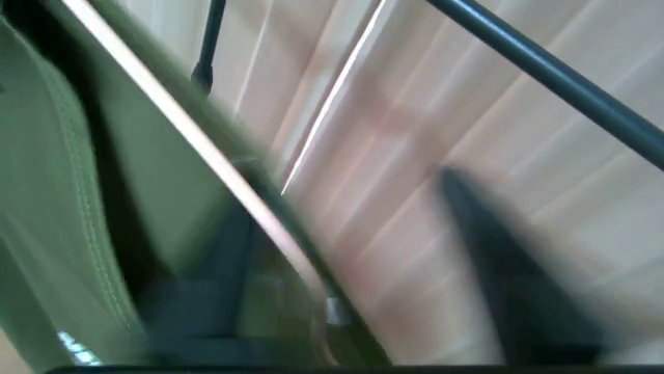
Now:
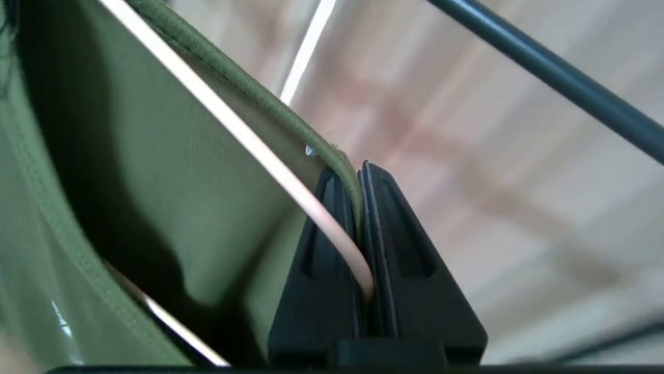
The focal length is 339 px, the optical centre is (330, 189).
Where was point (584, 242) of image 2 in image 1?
[628, 291]
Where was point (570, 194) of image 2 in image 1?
[615, 240]
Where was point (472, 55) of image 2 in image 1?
[517, 93]
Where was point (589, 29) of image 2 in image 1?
[648, 74]
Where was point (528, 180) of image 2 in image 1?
[569, 222]
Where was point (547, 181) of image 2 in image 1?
[590, 224]
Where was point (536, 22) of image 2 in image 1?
[589, 64]
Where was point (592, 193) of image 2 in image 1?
[641, 241]
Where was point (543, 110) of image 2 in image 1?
[590, 153]
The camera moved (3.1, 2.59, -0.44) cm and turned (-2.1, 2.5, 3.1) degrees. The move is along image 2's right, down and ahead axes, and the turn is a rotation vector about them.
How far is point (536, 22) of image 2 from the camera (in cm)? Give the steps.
In image 1: (589, 64)
Lens distortion: small
Corrected for the turn = (589, 64) rotated by (2.1, -2.5, -3.1) degrees = (563, 41)
Parallax in x = 563 - 536 = 27 px
Pixels from centre = 563 - 330 = 233 px
Depth = (focal length * move right - pixels from centre * move ahead) / parallax = (339 * 3.1 - 233 * (-0.44)) / 27 = (1050.9 - (-102.52)) / 27 = 1153.42 / 27 = 42.7 cm
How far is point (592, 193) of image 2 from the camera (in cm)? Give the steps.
In image 1: (641, 241)
Lens distortion: small
Corrected for the turn = (641, 241) rotated by (2.1, -2.5, -3.1) degrees = (616, 211)
Parallax in x = 616 - 592 = 24 px
Pixels from centre = 616 - 330 = 286 px
Depth = (focal length * move right - pixels from centre * move ahead) / parallax = (339 * 3.1 - 286 * (-0.44)) / 24 = (1050.9 - (-125.84)) / 24 = 1176.74 / 24 = 49.0 cm
